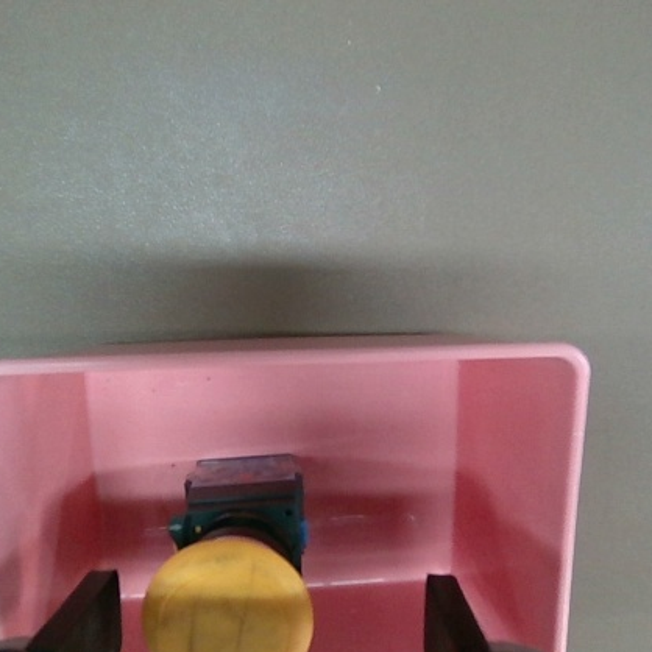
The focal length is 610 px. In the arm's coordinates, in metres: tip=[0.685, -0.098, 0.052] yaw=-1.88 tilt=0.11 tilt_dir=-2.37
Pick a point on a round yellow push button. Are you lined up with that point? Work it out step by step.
Round yellow push button: at (230, 620)
Where the gripper would land: (277, 596)
Error right in the image: about -0.011 m
Error up in the image: about 0.012 m, ignoring height (the point only appears below the landing spot because of the viewpoint)
Image right, in the arm's axes = (cos(yaw), sin(yaw)) = (cos(-1.88), sin(-1.88)) = (-0.304, -0.953)
Image up, in the arm's axes = (-sin(yaw), cos(yaw)) = (0.953, -0.304)
Move = error right * image right + error up * image up = -0.011 * (-0.304, -0.953) + 0.012 * (0.953, -0.304) = (0.015, 0.007) m
New position = tip + move = (0.685, -0.098) + (0.015, 0.007) = (0.700, -0.091) m
Distance to move = sqrt(0.015^2 + 0.007^2) = 0.017 m
Lined up (within 0.02 m)? 0.017 < 0.02, so yes
